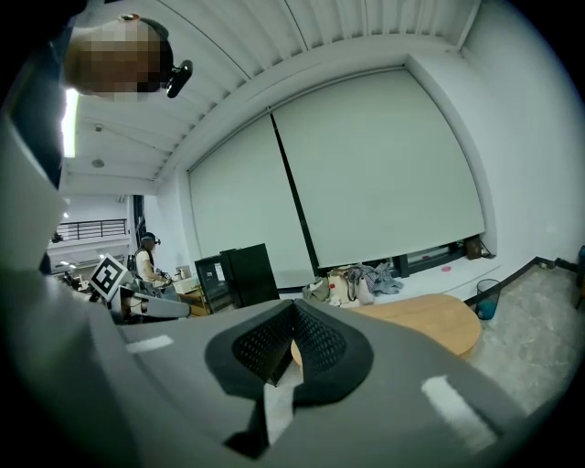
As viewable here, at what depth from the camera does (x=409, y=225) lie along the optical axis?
93.5cm

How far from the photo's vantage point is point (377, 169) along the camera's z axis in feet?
3.222

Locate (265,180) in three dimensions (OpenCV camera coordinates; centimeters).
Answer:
(-30.7, -52.4, 135.8)

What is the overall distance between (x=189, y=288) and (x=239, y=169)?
1.533 m

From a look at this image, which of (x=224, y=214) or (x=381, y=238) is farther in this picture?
(x=224, y=214)

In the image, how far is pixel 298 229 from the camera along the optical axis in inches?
50.75

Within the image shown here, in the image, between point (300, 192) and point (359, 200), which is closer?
point (359, 200)

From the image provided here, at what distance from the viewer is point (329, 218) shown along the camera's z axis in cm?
120.1

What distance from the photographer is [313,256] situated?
52.31 inches

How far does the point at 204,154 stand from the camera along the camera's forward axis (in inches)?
65.97

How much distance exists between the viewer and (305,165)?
1220 mm

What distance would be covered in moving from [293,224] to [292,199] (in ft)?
0.769

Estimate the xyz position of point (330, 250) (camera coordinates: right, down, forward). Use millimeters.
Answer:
(325, 183, 1233)

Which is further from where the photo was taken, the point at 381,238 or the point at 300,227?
the point at 300,227

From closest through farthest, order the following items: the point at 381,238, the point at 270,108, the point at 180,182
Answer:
1. the point at 381,238
2. the point at 270,108
3. the point at 180,182

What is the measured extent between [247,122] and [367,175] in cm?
150.6

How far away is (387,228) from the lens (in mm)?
1016

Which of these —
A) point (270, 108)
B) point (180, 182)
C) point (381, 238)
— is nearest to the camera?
point (381, 238)

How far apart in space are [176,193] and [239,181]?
48.49 inches

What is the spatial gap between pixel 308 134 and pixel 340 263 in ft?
4.155

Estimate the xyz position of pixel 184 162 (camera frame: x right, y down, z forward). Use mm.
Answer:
(-1735, -1077, 1667)

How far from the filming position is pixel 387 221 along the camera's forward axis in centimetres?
100.9

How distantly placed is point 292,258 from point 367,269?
695mm
